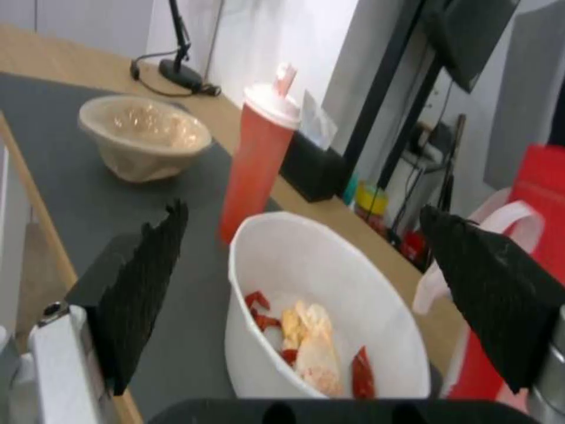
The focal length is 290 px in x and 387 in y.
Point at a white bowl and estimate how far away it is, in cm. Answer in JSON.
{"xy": [132, 121], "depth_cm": 51.3}
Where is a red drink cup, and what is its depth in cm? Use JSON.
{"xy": [269, 113], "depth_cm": 36.8}
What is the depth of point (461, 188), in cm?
247.5
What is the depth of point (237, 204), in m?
0.425
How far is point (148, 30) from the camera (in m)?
1.307
